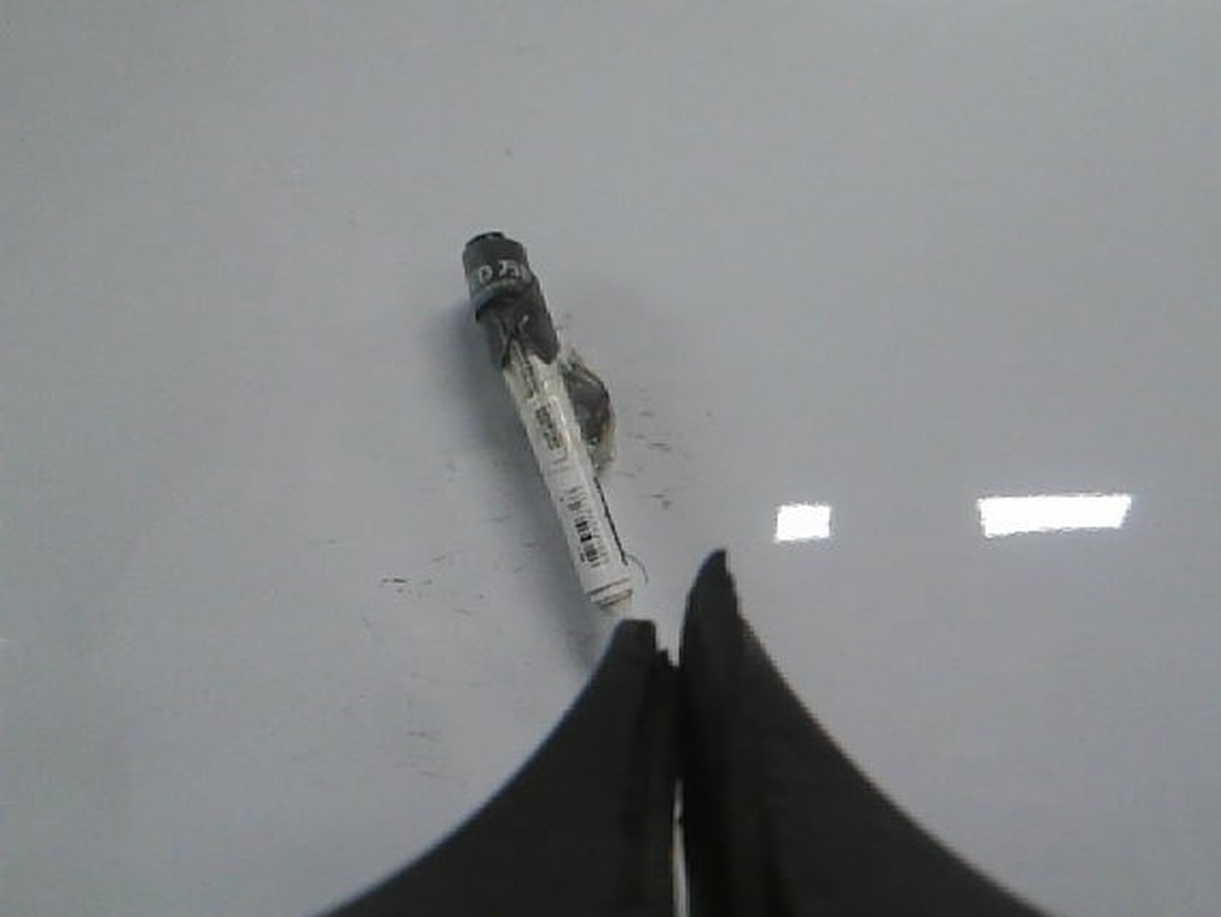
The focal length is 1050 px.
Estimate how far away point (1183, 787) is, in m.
0.314
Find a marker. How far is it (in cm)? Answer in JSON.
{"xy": [506, 296], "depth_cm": 31.2}
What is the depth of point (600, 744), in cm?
9.3
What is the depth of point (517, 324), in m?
0.312
